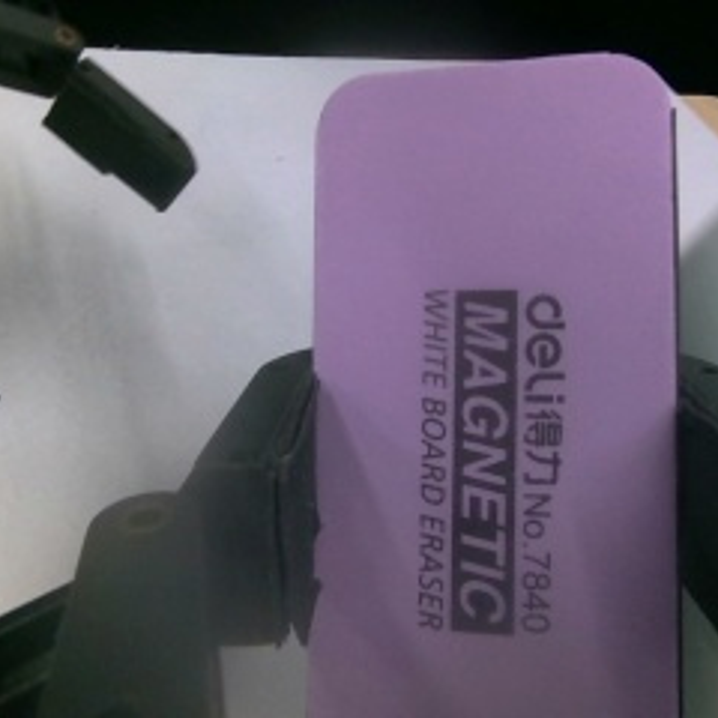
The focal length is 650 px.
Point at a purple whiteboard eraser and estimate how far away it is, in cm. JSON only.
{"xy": [495, 614], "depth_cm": 7.7}
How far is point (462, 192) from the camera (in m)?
0.08
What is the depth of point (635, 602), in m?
0.07
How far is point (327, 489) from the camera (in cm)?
8.2
